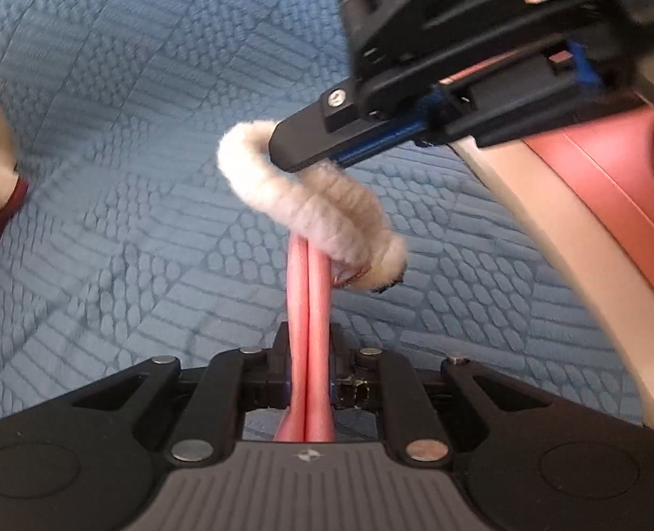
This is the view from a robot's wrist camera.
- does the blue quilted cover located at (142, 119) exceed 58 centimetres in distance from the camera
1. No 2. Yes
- 1
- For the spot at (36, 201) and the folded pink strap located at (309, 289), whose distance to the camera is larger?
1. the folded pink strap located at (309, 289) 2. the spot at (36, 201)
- 2
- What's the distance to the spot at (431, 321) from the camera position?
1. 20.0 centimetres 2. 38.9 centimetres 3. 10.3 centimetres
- 1
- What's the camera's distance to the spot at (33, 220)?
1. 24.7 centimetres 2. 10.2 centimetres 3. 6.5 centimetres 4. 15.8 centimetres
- 1
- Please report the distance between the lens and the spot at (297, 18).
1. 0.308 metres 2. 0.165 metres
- 1
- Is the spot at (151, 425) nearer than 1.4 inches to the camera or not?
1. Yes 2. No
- 2
